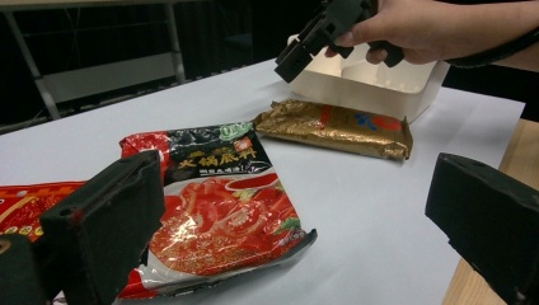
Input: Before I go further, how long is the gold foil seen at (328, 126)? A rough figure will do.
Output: Around 19 centimetres, longest side.
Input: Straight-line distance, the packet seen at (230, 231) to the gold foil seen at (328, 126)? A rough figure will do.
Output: They're about 20 centimetres apart.
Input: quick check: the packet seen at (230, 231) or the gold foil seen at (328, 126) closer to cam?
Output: Looks like the packet.
